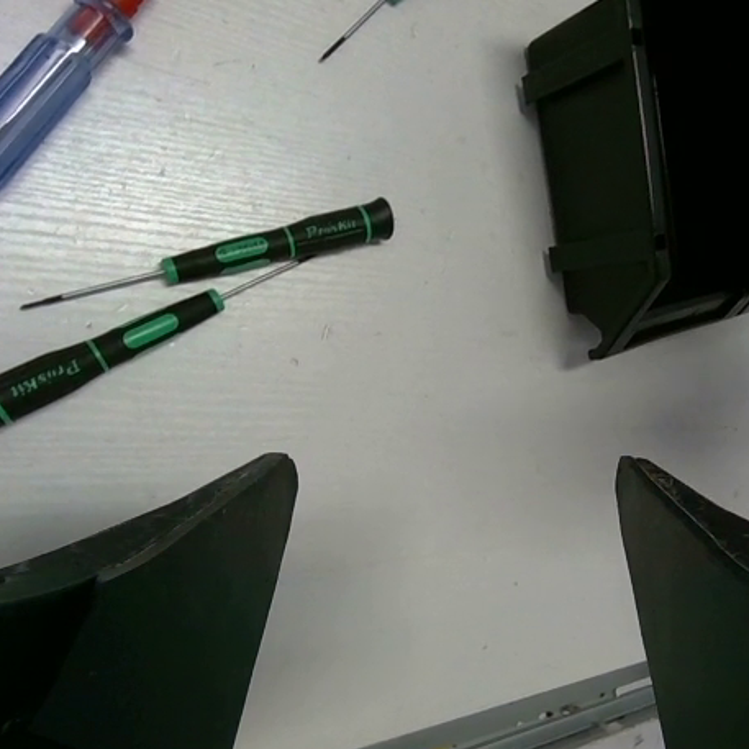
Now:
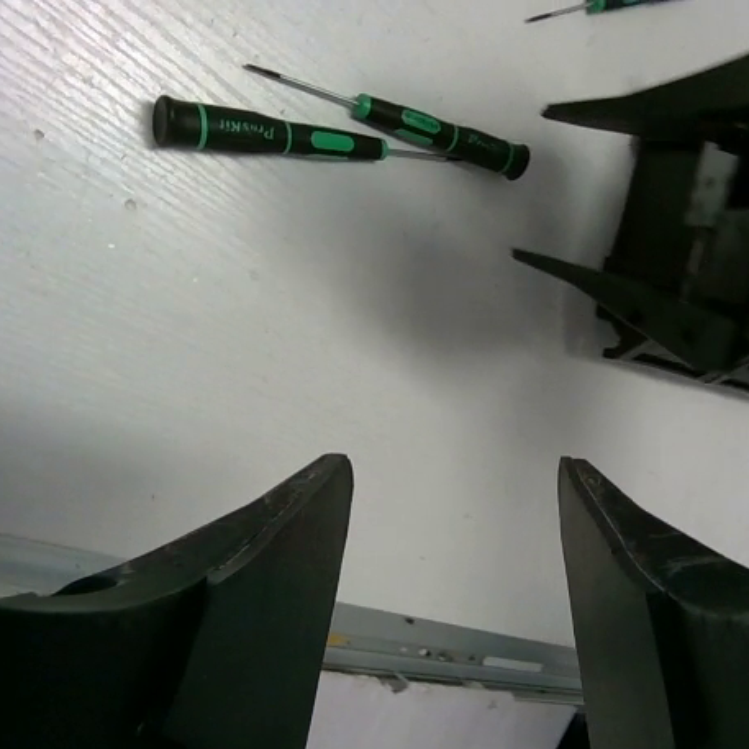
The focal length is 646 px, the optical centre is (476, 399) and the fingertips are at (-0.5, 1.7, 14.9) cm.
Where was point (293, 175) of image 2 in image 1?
[134, 380]
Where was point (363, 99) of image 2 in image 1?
[165, 264]
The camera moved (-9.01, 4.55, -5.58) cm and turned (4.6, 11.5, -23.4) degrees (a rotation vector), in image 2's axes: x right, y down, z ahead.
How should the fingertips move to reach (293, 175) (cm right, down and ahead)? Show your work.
In image 1: (134, 380)
Lens distortion: small
With the camera's turn undone = (134, 380) rotated by (-4.6, -11.5, 23.4) degrees = (-15, 251)
Parallax in x = -15 - 293 = -308 px
Pixels from centre = -15 - 476 = -491 px
Depth = (focal length · move right - pixels from centre · move ahead) / parallax = (646 · (-9.01) - (-491) · (-5.58)) / (-308) = (-5820.46 - 2739.78) / (-308) = -8560.24 / (-308) = 27.8 cm
Right of the camera = (x - centre x) · depth / focal length = (293 - 476) · 27.8 / 646 = -7.9 cm
Down from the camera = (y - centre y) · depth / focal length = (175 - 399) · 27.8 / 646 = -9.6 cm
Offset = (right, down, depth) - fingertips = (-7.9, -9.6, 27.8) - (-0.5, 1.7, 14.9) = (-7.4, -11.3, 12.9) cm
Between the fingers? no
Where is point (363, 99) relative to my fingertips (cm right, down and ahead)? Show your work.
In image 1: (165, 264)
Lens distortion: small
With the camera's turn undone = (165, 264) rotated by (-4.6, -11.5, 23.4) degrees = (80, 154)
Parallax in x = 80 - 363 = -283 px
Pixels from centre = 80 - 476 = -396 px
Depth = (focal length · move right - pixels from centre · move ahead) / parallax = (646 · (-9.01) - (-396) · (-5.58)) / (-283) = (-5820.46 - 2209.68) / (-283) = -8030.14 / (-283) = 28.4 cm
Right of the camera = (x - centre x) · depth / focal length = (363 - 476) · 28.4 / 646 = -5.0 cm
Down from the camera = (y - centre y) · depth / focal length = (99 - 399) · 28.4 / 646 = -13.2 cm
Offset = (right, down, depth) - fingertips = (-5.0, -13.2, 28.4) - (-0.5, 1.7, 14.9) = (-4.5, -14.9, 13.5) cm
Between the fingers? no
